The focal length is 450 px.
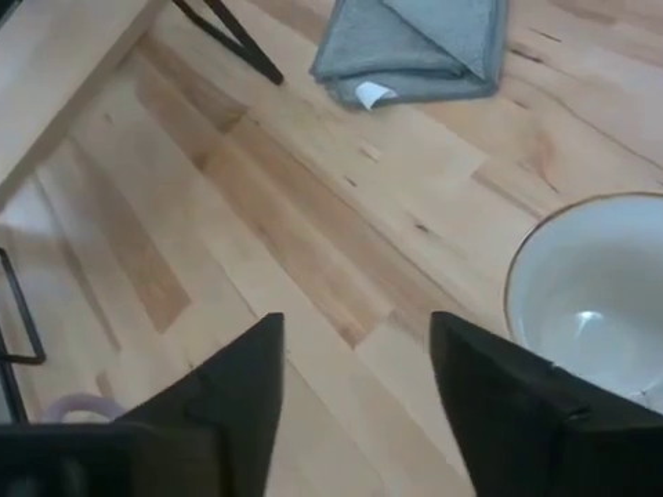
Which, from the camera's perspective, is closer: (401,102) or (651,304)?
(651,304)

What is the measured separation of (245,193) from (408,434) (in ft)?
0.845

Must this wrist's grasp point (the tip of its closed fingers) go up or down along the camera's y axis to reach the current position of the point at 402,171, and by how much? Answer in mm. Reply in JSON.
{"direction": "up", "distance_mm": 81}

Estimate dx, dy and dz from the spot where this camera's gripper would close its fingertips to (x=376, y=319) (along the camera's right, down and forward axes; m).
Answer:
(0.027, 0.034, 0.229)

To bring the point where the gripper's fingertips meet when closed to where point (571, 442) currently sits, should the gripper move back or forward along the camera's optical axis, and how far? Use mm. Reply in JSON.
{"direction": "back", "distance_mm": 52}

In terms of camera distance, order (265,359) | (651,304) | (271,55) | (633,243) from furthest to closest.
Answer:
(271,55), (651,304), (633,243), (265,359)

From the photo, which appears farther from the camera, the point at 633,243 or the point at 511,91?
the point at 511,91

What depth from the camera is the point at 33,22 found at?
0.412 meters

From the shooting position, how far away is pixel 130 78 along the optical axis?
1.895 feet

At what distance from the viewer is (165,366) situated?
409mm

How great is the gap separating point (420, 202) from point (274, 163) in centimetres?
15.2

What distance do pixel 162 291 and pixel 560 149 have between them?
0.367 metres

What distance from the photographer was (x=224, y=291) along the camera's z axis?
40.6 cm

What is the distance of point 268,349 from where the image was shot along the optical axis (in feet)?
0.275

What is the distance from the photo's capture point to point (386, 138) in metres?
0.383

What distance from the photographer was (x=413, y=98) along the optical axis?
378 millimetres

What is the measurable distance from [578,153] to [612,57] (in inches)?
3.06

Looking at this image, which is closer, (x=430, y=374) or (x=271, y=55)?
(x=430, y=374)

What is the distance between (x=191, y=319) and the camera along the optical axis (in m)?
0.412

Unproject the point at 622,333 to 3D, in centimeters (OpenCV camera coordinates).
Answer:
(17.3, 5.1, 27.2)

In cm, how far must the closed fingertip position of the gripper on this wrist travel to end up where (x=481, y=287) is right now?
22.7

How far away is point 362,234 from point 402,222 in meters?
0.034

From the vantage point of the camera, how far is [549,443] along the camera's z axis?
0.062m

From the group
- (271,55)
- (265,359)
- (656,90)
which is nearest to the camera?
(265,359)

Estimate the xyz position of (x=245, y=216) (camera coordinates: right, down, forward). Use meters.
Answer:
(-0.082, -0.031, 0.423)

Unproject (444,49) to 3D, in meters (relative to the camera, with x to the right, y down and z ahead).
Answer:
(0.090, -0.160, 0.363)

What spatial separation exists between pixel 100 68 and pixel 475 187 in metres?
0.302
